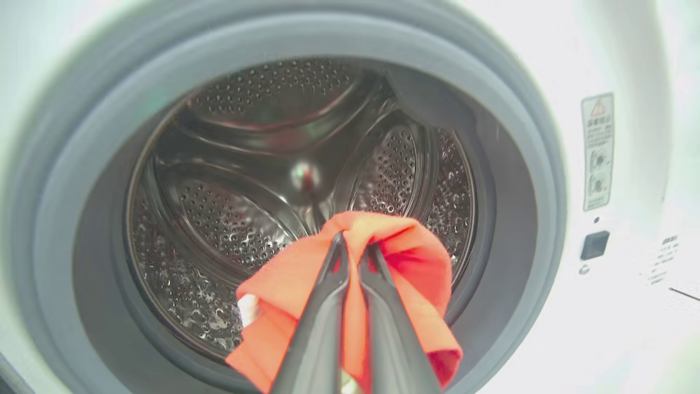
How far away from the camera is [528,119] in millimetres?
155

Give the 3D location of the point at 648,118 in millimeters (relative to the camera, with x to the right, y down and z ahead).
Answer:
(188, -58, 160)

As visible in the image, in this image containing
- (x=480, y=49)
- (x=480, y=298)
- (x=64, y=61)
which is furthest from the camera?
(x=480, y=298)

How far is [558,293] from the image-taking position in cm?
21.7

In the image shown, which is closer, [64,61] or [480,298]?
[64,61]

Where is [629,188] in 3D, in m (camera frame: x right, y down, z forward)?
(0.196, -0.015, 0.181)

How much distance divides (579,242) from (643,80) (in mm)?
113

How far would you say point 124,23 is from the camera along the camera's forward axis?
0.331ft

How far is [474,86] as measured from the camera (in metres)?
0.14

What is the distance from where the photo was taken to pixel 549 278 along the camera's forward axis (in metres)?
0.20

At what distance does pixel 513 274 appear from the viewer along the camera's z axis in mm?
196

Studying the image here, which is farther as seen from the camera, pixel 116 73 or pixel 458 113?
pixel 458 113

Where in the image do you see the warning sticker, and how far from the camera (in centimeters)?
(598, 150), 17.2 centimeters

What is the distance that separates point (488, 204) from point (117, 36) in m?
0.23

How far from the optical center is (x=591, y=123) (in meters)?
0.16

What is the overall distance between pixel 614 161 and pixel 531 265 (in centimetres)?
8.8

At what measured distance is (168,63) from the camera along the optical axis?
0.364ft
